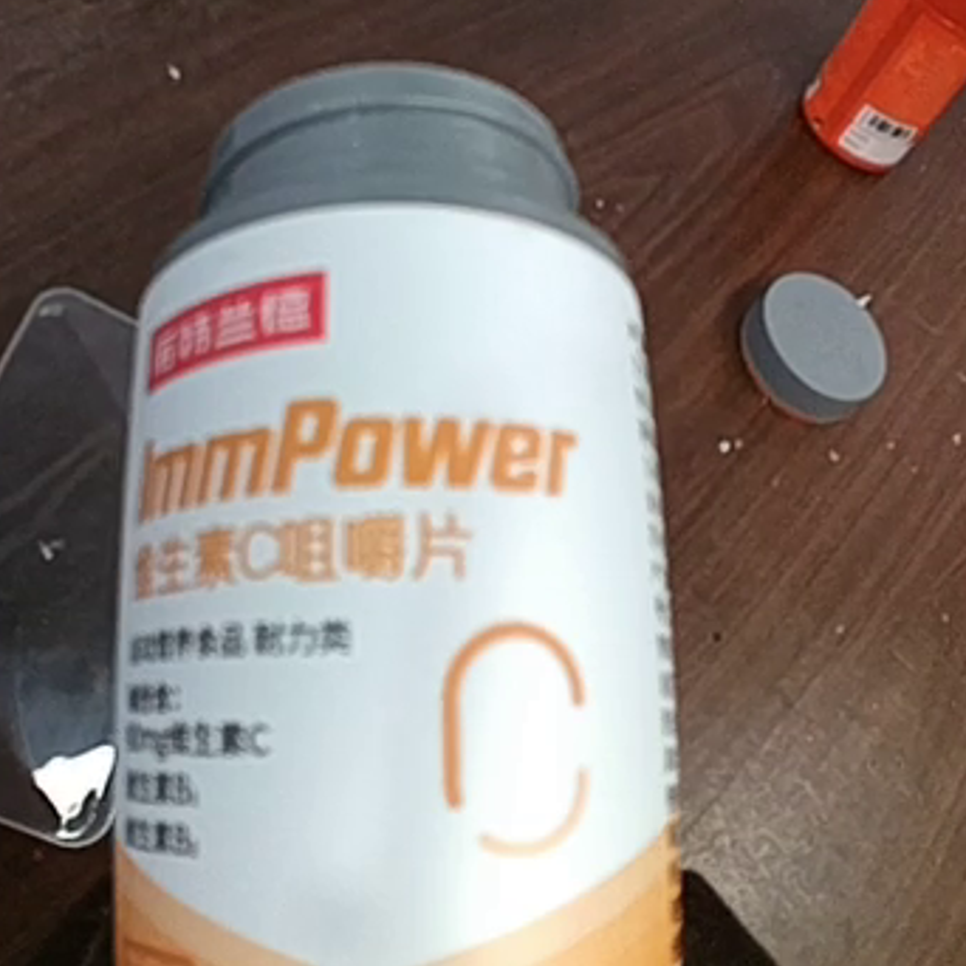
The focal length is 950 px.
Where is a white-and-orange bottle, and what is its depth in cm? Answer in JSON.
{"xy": [399, 831], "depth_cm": 6.0}
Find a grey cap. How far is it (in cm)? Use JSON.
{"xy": [812, 348], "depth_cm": 29.6}
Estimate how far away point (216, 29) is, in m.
0.336
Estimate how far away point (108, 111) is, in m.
0.308
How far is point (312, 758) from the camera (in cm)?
6.2
